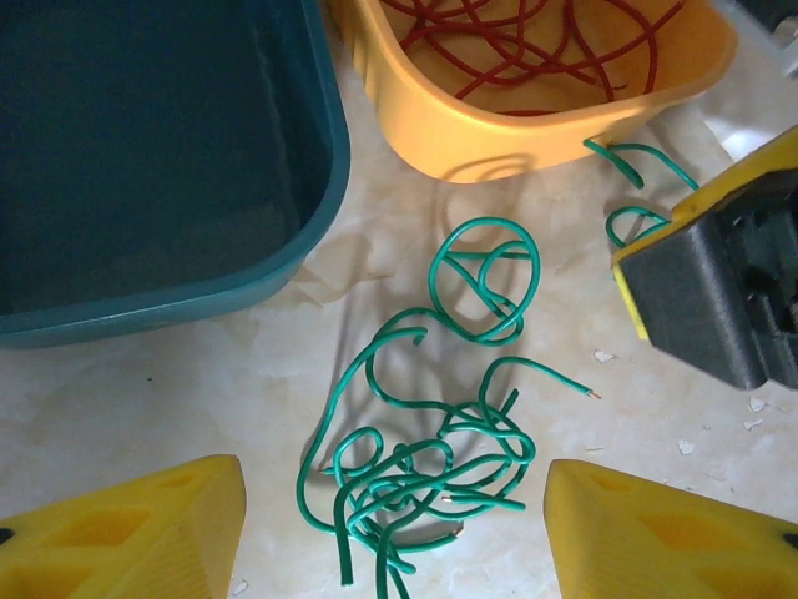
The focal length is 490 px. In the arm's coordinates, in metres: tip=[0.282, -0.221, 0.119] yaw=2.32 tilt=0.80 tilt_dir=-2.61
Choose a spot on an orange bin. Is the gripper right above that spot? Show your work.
Orange bin: pixel (499, 126)
Spot straight below the gripper: (336, 473)
Gap right in the image ≈ 0.047 m
Gap up in the image ≈ 0.119 m
Image right, in the arm's axes = (cos(yaw), sin(yaw)) = (cos(2.32), sin(2.32)) = (-0.681, 0.732)
Image up, in the arm's axes = (-sin(yaw), cos(yaw)) = (-0.732, -0.681)
Move = gap right * image right + gap up * image up = 0.047 * (-0.681, 0.732) + 0.119 * (-0.732, -0.681) = (-0.119, -0.047) m
Goal = tip + move = (0.282, -0.221) + (-0.119, -0.047) = (0.163, -0.268) m
Distance to move = sqrt((-0.119)^2 + (-0.047)^2) = 0.128 m
Lined up (within 0.02 m)? 0.128 >= 0.02, so no
